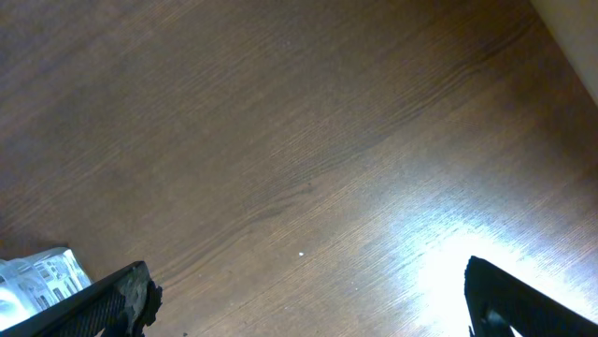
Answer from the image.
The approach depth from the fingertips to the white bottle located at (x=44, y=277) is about 177 mm.
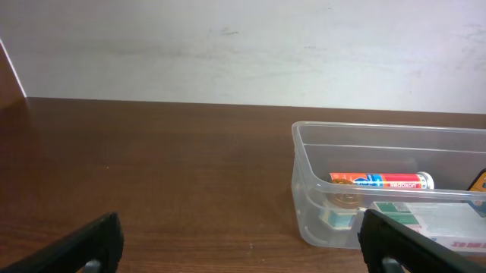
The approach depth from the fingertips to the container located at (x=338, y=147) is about 237 mm.
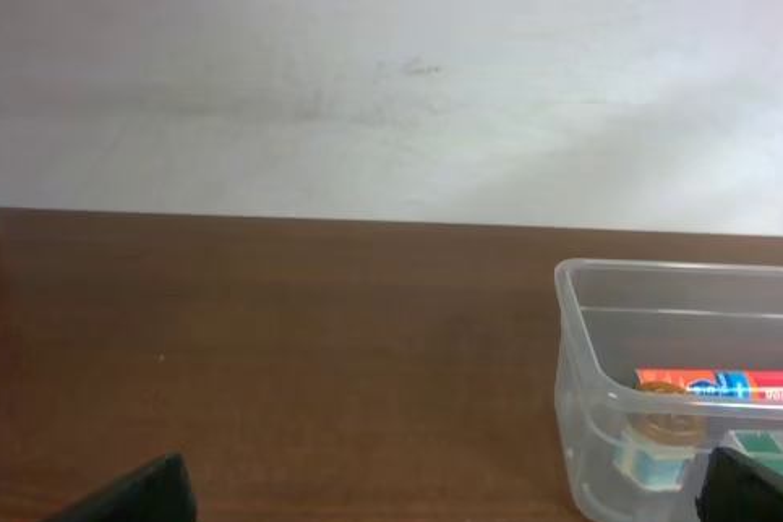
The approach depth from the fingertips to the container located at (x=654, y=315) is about 237 mm.
